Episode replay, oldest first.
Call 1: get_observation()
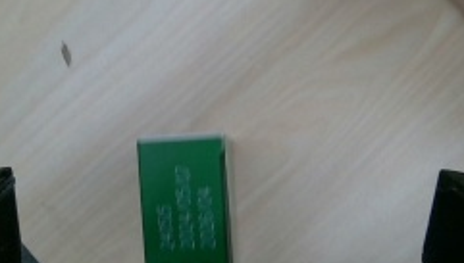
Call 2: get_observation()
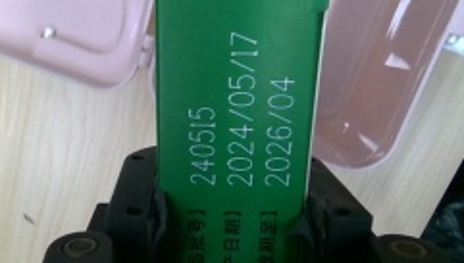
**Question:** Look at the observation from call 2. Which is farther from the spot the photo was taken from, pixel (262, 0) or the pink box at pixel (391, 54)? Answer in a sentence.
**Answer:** Comparing how far pixel (262, 0) and the pink box at pixel (391, 54) are from the camera, the farther is the pink box at pixel (391, 54).

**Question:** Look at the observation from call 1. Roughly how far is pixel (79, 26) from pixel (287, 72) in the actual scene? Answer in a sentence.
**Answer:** A straight line from pixel (79, 26) to pixel (287, 72) would be 14.1 centimetres long.

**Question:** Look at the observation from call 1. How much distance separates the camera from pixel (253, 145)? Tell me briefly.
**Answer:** In camera coordinates, pixel (253, 145) has a depth of 27.2 centimetres.

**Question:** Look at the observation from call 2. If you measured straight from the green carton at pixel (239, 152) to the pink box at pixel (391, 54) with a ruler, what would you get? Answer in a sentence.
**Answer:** Between the green carton at pixel (239, 152) and the pink box at pixel (391, 54), the distance is 33.4 centimetres.

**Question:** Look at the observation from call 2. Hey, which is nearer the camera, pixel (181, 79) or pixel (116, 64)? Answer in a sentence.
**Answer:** Of pixel (181, 79) and pixel (116, 64), the camera is closer to pixel (181, 79).

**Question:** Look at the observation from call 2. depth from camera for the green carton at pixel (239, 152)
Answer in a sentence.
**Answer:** From the lens, the green carton at pixel (239, 152) is about 8.0 centimetres away.

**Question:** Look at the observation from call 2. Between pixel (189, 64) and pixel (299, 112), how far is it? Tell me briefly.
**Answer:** The straight-line distance between pixel (299, 112) and pixel (189, 64) is 2.2 centimetres.

